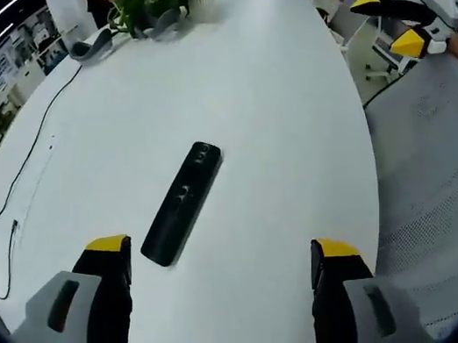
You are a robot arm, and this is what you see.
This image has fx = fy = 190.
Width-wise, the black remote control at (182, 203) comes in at 4.1 centimeters.
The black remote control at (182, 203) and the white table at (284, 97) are 21.9 centimeters apart.
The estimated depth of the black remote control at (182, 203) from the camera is 19.2 centimeters.
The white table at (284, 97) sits 28.0 centimeters from the camera.
